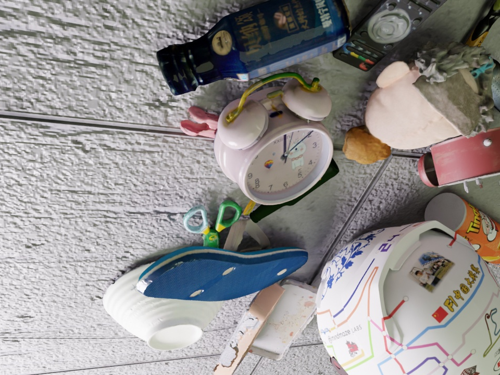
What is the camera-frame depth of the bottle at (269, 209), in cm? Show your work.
Edge pixels: (252, 220), (338, 166)
Actual size parallel to the image plane ~ 12.2 cm
Apparent size = sqrt((338 - 252)**2 + (220 - 166)**2) = 102 px
Focal length ~ 480 px
Depth = focal length * actual size / apparent size = 480 * 12.2 / 102 = 57.4 cm
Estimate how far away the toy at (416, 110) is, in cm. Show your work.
Edge pixels: (357, 161), (490, 56)
Actual size parallel to the image plane ~ 17.6 cm
Apparent size = sqrt((490 - 357)**2 + (161 - 56)**2) = 169 px
Depth = focal length * actual size / apparent size = 480 * 17.6 / 169 = 50.0 cm
